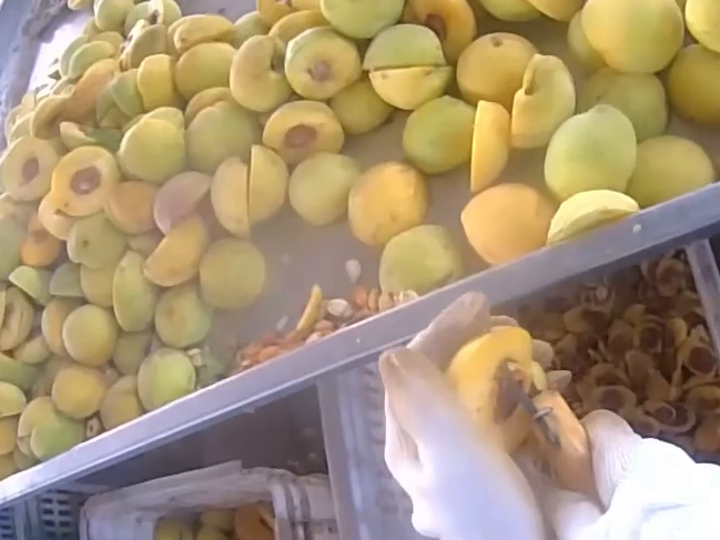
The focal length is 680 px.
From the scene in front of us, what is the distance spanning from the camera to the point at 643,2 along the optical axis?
1.172 ft

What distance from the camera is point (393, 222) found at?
0.454m

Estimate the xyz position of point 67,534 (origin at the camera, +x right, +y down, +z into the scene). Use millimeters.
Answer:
(-473, 378, 926)

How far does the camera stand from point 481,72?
0.437 m

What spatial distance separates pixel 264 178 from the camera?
1.649 feet

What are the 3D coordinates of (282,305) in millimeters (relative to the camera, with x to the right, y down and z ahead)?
(-60, 26, 520)

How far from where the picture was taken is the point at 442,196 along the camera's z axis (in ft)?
1.528

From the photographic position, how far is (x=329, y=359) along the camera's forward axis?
410 mm

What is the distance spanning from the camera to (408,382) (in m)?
0.294

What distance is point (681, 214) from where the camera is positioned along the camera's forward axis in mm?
315

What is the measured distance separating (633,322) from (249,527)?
1.673 feet

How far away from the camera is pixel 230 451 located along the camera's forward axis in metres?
0.957

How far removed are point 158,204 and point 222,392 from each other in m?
0.171

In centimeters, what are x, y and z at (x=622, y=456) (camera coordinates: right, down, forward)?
(10.7, 7.8, 26.1)

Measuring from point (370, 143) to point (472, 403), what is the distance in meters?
0.282
